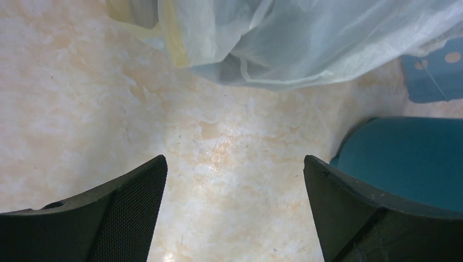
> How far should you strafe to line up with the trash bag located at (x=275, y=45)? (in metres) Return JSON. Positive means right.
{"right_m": 0.029}
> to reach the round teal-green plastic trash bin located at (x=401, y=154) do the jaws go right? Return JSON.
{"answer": true}
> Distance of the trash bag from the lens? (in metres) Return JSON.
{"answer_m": 0.170}
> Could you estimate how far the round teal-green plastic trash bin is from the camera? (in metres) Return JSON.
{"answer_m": 0.356}
